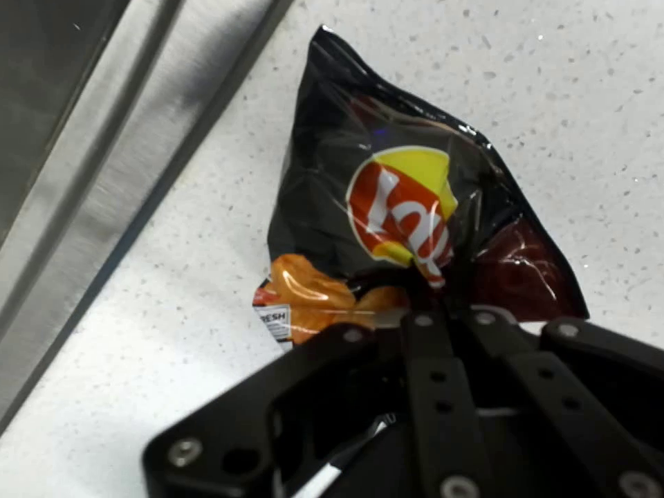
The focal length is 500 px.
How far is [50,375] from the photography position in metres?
0.299

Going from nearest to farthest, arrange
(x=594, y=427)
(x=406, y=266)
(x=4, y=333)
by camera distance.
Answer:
(x=594, y=427)
(x=406, y=266)
(x=4, y=333)

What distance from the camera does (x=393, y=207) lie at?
0.477 ft

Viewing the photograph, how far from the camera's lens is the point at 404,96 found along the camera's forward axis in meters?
0.155

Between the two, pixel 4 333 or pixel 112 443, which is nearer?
pixel 4 333

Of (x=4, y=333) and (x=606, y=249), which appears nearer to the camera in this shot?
(x=606, y=249)

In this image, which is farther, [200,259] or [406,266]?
[200,259]

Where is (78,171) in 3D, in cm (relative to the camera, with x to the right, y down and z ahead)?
(-11.4, -3.5, 22.7)

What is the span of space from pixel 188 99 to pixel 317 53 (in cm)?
7.1

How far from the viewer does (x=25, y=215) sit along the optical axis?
0.243 m

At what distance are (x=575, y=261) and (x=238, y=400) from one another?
0.618 ft

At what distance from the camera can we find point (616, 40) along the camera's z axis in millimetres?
182

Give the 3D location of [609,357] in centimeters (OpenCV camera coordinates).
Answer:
(5.9, 2.3, 10.8)

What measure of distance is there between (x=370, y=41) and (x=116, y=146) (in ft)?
0.379

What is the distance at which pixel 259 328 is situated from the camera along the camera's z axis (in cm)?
26.8

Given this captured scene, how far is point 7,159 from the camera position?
36.6 centimetres

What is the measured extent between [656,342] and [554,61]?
0.155m

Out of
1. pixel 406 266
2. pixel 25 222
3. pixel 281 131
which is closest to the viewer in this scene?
pixel 406 266

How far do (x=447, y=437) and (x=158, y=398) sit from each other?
0.262 meters

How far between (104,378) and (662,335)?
30.3cm

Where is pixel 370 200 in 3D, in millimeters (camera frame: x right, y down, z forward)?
(11, -14, 148)

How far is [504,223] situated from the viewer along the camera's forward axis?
0.489 ft

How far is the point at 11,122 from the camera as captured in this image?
1.155ft
